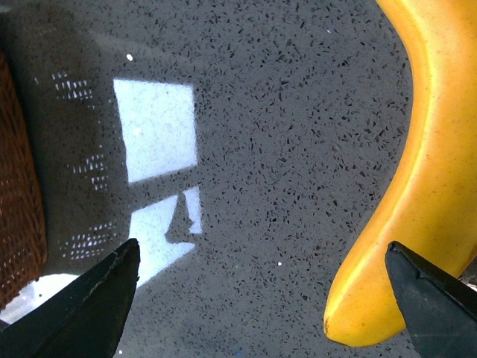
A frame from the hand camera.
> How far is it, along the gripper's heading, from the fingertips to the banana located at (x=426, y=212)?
1.1cm.
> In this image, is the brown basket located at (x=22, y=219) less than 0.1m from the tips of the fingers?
No.
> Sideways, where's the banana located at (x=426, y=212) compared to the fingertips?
6.0cm right.
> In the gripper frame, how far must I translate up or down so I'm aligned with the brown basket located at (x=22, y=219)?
7.5cm down.
